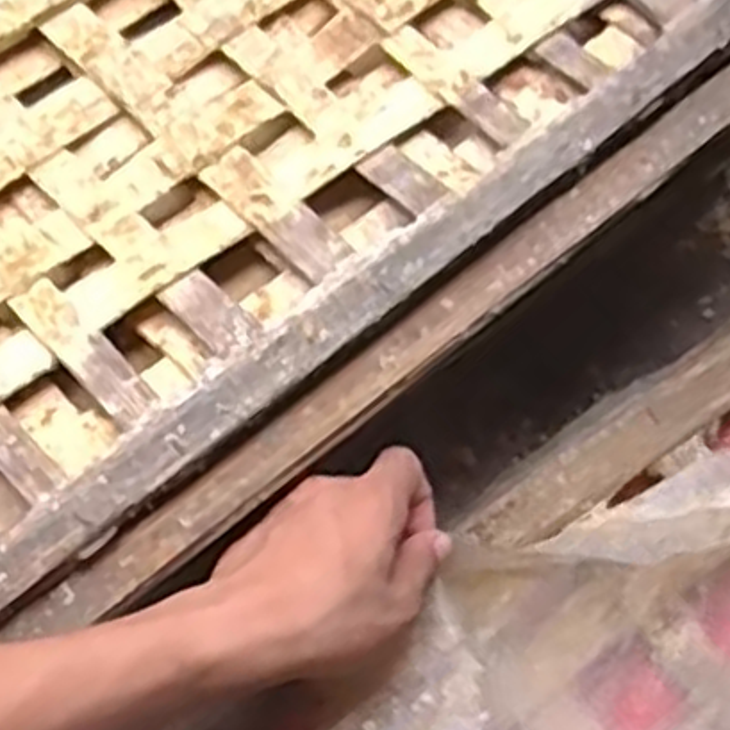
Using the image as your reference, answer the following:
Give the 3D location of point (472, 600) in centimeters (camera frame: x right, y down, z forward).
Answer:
(4.7, 10.9, 52.6)

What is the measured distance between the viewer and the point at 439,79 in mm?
568

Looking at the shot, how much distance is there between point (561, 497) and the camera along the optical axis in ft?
1.885

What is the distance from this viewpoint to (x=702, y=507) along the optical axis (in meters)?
0.584

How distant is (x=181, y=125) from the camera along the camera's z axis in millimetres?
527

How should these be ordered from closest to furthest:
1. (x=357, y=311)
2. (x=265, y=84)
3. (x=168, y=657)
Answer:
(x=168, y=657), (x=357, y=311), (x=265, y=84)

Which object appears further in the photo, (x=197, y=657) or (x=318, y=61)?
(x=318, y=61)

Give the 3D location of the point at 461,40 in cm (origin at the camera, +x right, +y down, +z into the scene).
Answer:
(4.6, -16.4, 58.6)

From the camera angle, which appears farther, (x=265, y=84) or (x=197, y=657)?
(x=265, y=84)

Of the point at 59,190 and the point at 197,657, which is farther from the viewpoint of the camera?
the point at 59,190

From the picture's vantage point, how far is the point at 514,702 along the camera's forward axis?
0.513m

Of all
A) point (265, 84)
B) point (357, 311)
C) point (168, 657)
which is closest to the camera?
point (168, 657)

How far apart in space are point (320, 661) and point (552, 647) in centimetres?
16.3

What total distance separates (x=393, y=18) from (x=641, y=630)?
1.066ft

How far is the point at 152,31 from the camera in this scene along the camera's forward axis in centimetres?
56.2

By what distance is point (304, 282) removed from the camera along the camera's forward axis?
1.652 ft

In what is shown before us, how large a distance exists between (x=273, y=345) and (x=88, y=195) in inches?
4.67

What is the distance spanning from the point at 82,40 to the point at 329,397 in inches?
8.76

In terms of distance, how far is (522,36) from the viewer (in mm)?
586

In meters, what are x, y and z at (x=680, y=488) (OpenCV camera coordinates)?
(0.155, 0.062, 0.591)

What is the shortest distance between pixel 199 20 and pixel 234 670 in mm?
335

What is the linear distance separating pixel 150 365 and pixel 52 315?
0.157 ft

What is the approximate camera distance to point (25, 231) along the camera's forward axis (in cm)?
49.0
